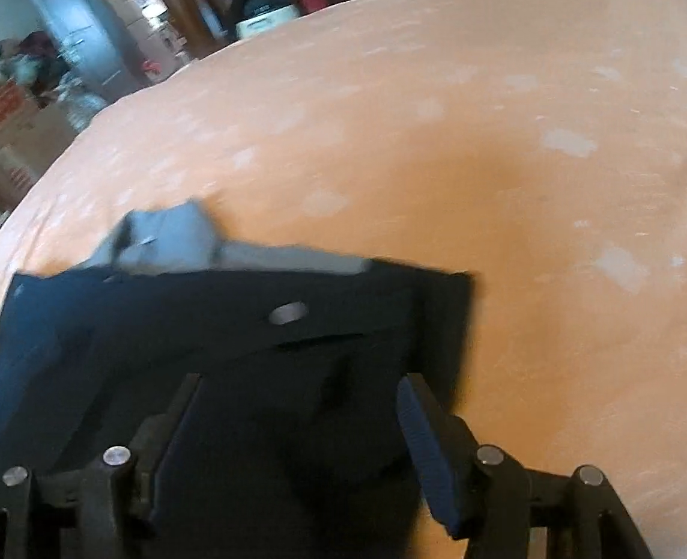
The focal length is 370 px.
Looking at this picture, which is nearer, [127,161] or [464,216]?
[464,216]

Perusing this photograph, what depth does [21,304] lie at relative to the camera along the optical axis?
0.339m

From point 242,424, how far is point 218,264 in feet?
0.455

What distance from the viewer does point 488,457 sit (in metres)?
0.076

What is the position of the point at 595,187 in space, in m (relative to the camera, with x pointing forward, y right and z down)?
(0.217, 0.182, -0.067)

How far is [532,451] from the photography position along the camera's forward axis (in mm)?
144

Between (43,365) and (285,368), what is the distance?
25.3 cm

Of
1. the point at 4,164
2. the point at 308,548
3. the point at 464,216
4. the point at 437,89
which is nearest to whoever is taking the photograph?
the point at 308,548

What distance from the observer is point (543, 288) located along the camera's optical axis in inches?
7.50

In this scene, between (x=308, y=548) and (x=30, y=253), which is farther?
(x=30, y=253)

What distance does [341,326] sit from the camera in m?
0.211

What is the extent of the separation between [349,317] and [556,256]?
13.2 centimetres

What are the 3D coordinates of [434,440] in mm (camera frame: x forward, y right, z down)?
(83, 23, 39)

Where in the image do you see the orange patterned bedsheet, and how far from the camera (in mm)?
(546, 183), 234 mm

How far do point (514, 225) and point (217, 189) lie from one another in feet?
0.937

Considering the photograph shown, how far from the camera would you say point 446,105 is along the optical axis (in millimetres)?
332

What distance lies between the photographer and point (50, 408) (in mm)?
224

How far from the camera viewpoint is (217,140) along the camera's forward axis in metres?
0.446
